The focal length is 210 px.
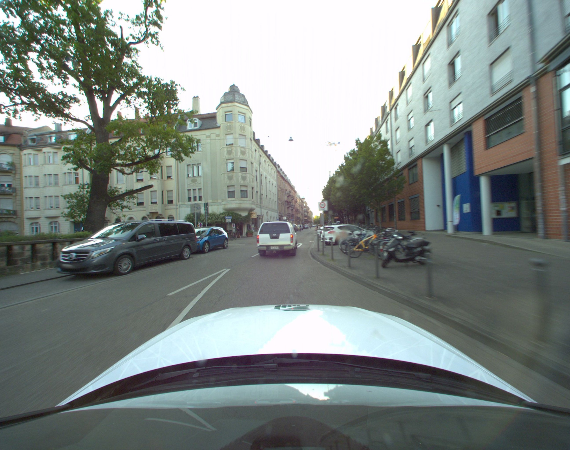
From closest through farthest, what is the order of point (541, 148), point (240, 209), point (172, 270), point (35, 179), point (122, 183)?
point (172, 270)
point (541, 148)
point (240, 209)
point (122, 183)
point (35, 179)

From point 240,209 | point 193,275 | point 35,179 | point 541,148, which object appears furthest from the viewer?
point 35,179

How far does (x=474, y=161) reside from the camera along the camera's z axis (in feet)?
43.3

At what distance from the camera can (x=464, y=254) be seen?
765 centimetres

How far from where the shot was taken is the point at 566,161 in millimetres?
7943

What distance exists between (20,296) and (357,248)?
9.81 meters

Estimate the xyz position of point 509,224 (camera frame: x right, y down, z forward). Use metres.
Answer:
(14.02, 0.07, 13.53)

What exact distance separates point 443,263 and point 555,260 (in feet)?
9.02

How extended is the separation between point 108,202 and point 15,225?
38399 mm

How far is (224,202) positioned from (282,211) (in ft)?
89.2

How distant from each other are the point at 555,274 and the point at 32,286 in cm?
1310

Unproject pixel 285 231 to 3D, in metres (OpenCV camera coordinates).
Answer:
(-0.15, 0.36, 9.83)

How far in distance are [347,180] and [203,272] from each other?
19645 mm

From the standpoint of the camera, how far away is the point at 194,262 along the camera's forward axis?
9403 millimetres

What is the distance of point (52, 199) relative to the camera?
112 ft

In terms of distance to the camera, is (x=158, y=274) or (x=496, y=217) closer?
(x=158, y=274)

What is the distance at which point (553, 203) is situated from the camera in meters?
8.84

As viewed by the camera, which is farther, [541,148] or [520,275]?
[541,148]

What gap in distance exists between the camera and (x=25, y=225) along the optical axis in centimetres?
3549

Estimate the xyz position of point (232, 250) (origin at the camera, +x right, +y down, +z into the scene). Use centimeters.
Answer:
(-369, 173, 1393)

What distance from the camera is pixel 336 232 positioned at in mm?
15090

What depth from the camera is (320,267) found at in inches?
302

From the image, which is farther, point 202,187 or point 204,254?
point 202,187
